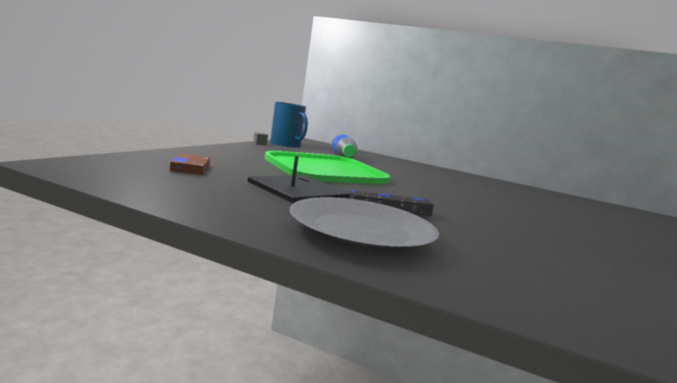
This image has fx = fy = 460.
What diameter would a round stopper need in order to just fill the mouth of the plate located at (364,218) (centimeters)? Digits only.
18.1
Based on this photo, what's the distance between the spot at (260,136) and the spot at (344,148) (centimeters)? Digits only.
21.5
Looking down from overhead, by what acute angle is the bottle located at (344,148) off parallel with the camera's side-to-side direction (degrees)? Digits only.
80
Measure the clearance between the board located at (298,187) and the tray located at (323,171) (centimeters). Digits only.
0.6
